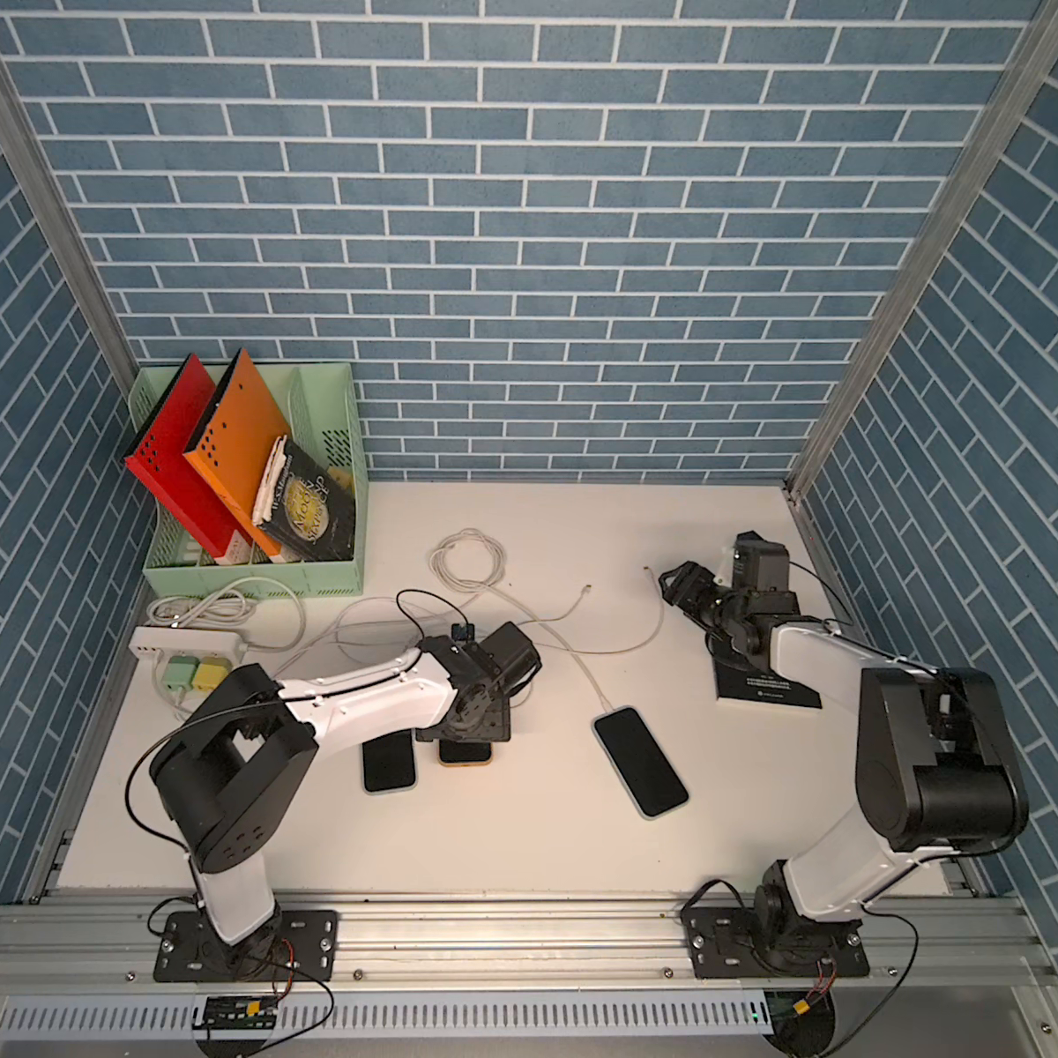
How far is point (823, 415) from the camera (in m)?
1.153
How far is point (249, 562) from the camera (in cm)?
100.3
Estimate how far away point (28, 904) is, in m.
0.824
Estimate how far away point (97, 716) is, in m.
0.987
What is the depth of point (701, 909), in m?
0.778
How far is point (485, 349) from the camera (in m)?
1.040
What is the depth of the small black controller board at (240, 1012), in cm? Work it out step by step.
Real size ≈ 8.8 cm
Opposite edges: (203, 1012), (278, 1012)
Apparent size = 278 - 203 = 75 px
Focal length ≈ 650 px
Distance = focal length · real size / apparent size = 650 · 8.8 / 75 = 76.3 cm
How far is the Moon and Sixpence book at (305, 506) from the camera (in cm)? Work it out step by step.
Real size ≈ 17.8 cm
Opposite edges: (305, 449), (305, 563)
Apparent size = 563 - 449 = 114 px
Distance = focal length · real size / apparent size = 650 · 17.8 / 114 = 101.5 cm
